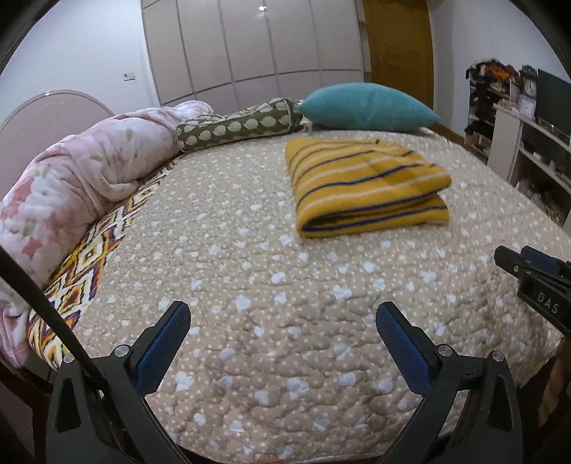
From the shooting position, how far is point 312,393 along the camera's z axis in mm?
146

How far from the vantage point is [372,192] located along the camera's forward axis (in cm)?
25.8

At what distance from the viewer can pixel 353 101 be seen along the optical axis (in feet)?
1.697

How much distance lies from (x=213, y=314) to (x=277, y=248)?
0.114 m

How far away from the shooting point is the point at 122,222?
42.5cm

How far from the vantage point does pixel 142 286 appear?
10.16 inches

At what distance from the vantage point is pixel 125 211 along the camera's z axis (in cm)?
46.7

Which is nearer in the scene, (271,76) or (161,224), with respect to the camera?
(161,224)

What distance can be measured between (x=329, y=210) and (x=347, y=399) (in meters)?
0.200

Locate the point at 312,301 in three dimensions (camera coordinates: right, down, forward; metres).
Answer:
(0.029, 0.062, 0.214)

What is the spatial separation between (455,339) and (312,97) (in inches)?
25.38

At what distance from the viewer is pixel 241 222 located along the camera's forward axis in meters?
0.339

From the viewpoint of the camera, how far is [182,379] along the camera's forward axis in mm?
160

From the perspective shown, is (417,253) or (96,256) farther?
(96,256)

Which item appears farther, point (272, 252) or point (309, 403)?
point (272, 252)

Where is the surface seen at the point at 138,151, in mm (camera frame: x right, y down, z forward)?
(-454, -274, 538)

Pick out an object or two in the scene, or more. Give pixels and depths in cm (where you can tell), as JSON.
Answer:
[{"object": "beige heart-print quilt", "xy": [249, 285], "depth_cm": 24.1}, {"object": "rolled pink floral blanket", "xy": [82, 178]}, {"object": "teal cushion", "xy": [367, 106], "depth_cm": 51.1}, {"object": "folded mustard-yellow striped garment", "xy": [367, 188], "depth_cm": 26.3}]

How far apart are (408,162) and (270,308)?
0.843ft
